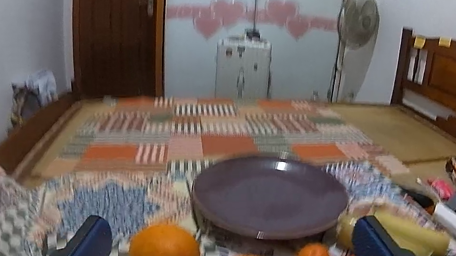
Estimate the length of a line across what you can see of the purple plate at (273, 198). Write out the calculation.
Physical size ≈ 18.9 cm
Edges: (192, 190), (346, 205)
Size in the image = √((346 - 192)² + (205 - 190)²) = 155 px
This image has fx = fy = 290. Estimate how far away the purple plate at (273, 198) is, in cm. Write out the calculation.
Distance = focal length · physical size / size in the image = 290 · 18.9 / 155 = 35.4 cm
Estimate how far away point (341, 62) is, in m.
2.031
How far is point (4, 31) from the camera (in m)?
1.336
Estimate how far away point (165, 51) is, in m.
2.145
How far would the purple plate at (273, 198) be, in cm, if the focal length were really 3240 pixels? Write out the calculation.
Distance = focal length · physical size / size in the image = 3240 · 18.9 / 155 = 395.1 cm
